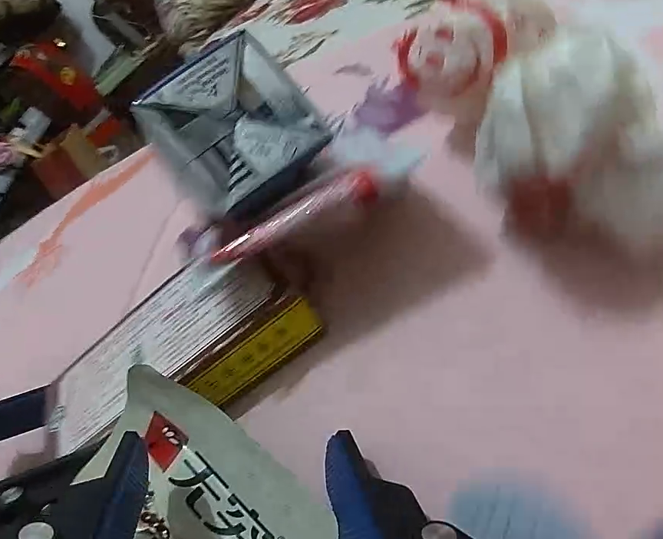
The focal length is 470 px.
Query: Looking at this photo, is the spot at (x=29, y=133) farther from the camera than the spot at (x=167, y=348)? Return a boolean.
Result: True
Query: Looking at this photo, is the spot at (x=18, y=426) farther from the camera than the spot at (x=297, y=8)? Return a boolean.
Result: False
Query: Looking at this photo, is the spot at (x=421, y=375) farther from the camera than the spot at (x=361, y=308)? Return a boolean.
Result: False
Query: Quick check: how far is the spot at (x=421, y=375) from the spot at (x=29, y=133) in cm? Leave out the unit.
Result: 202.1
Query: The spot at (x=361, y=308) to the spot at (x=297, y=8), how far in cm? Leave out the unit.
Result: 86.6
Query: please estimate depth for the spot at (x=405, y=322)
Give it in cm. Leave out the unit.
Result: 14.9
